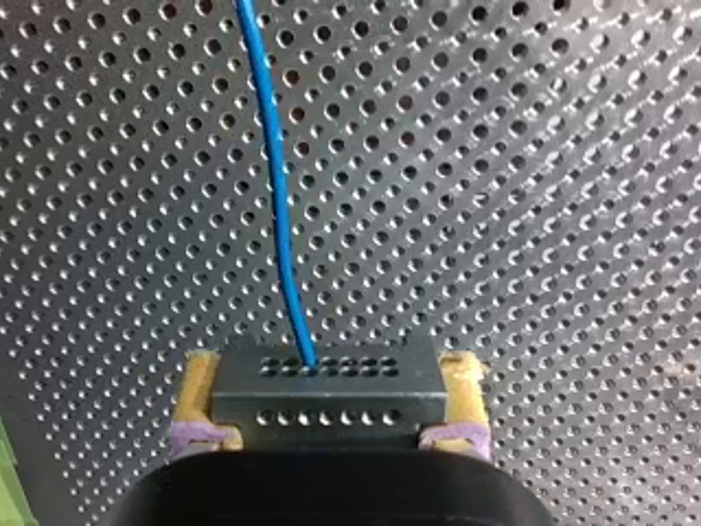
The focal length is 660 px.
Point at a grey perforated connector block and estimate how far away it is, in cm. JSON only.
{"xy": [355, 402], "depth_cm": 10.9}
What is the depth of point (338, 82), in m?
0.359
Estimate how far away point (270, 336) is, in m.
0.449
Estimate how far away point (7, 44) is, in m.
0.366
